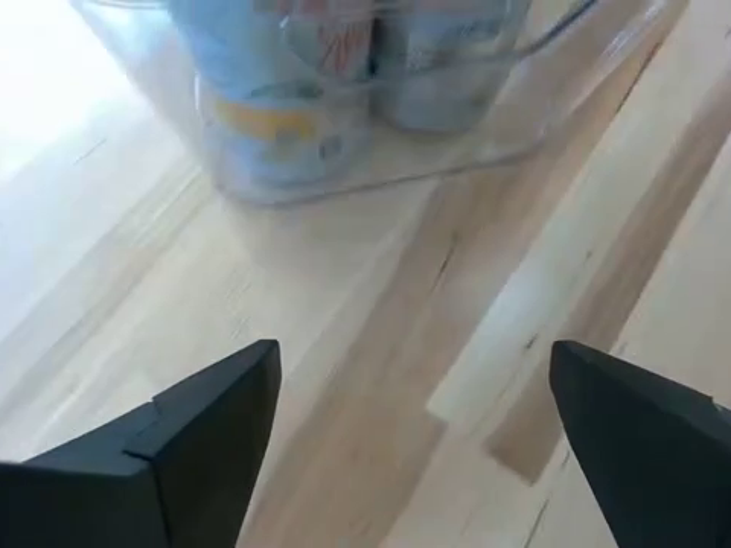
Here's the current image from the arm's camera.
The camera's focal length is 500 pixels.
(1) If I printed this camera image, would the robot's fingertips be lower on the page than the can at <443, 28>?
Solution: Yes.
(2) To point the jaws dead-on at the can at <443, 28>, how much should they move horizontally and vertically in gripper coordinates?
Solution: 0.010 metres to the right; 0.077 metres up.
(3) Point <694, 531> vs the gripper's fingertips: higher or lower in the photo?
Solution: Lower.
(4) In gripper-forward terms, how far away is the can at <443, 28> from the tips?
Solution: About 0.077 metres.
